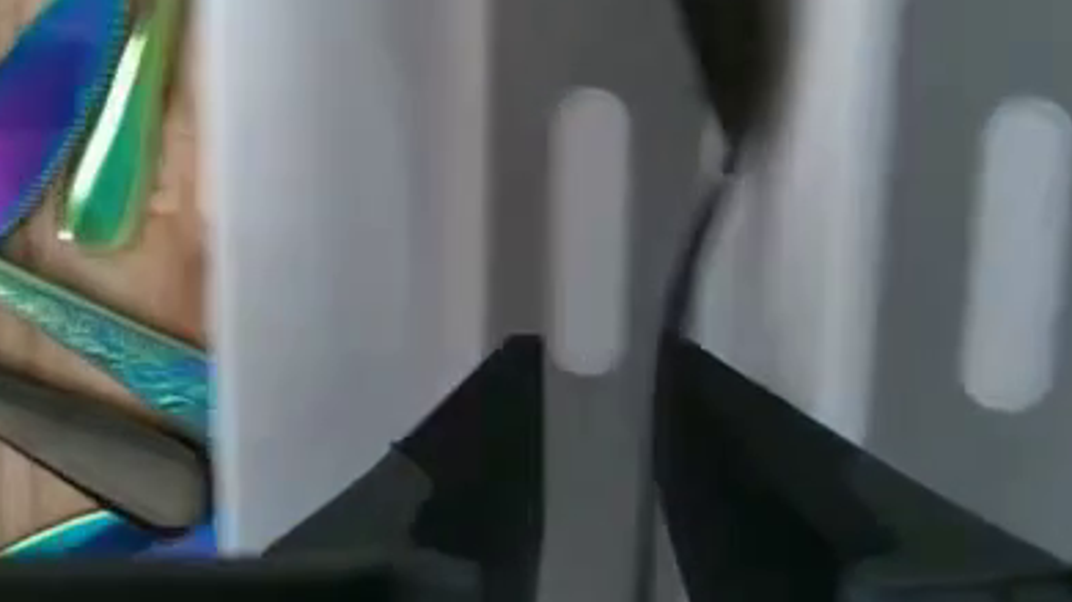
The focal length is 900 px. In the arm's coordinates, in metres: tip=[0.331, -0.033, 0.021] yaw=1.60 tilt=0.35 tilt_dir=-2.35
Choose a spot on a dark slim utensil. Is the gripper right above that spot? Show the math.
Dark slim utensil: at (705, 39)
Going straight down, the gripper lands at: (633, 326)
Error right in the picture ≈ 0.009 m
Error up in the picture ≈ 0.043 m
Picture right, in the arm's axes = (cos(yaw), sin(yaw)) = (cos(1.60), sin(1.60)) = (-0.029, 1.000)
Picture up, in the arm's axes = (-sin(yaw), cos(yaw)) = (-1.000, -0.029)
Move = error right × picture right + error up × picture up = 0.009 × (-0.029, 1.000) + 0.043 × (-1.000, -0.029) = (-0.043, 0.008) m
Goal = tip + move = (0.331, -0.033) + (-0.043, 0.008) = (0.288, -0.025) m
Length of the move = √((-0.043)² + 0.008²) = 0.044 m
Lined up (within 0.02 m)? 0.044 ≥ 0.02, so no
